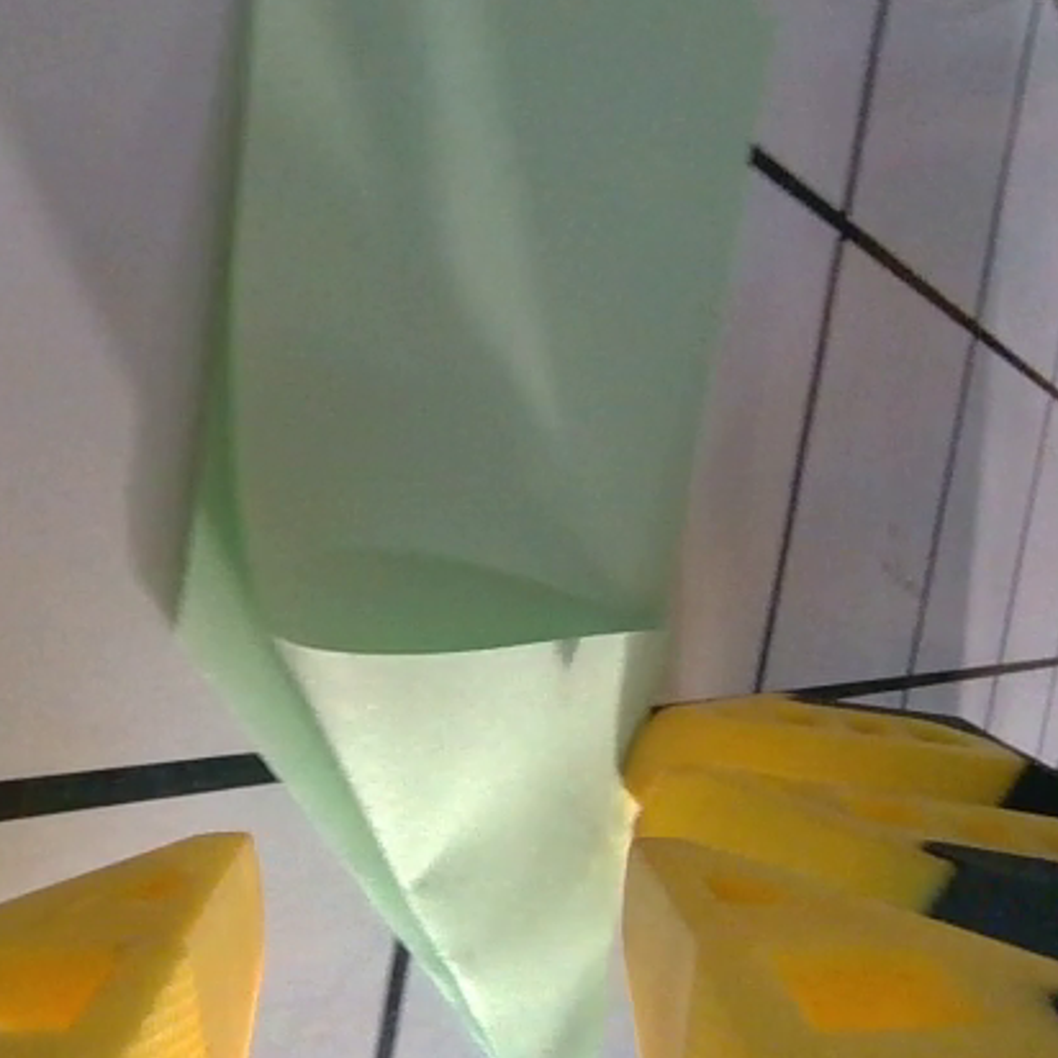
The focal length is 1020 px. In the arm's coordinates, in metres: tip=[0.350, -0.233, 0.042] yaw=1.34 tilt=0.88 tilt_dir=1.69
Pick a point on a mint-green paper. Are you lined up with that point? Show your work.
Mint-green paper: pixel (507, 83)
Going straight down, the gripper lands at: (234, 785)
Error right in the image ~ 0.044 m
Error up in the image ~ 0.080 m
Image right, in the arm's axes = (cos(yaw), sin(yaw)) = (cos(1.34), sin(1.34)) = (0.229, 0.973)
Image up, in the arm's axes = (-sin(yaw), cos(yaw)) = (-0.973, 0.229)
Move = error right * image right + error up * image up = 0.044 * (0.229, 0.973) + 0.080 * (-0.973, 0.229) = (-0.068, 0.061) m
Goal = tip + move = (0.350, -0.233) + (-0.068, 0.061) = (0.282, -0.172) m
Length of the move = sqrt((-0.068)**2 + 0.061**2) = 0.091 m
Lined up (within 0.02 m)? 0.091 >= 0.02, so no
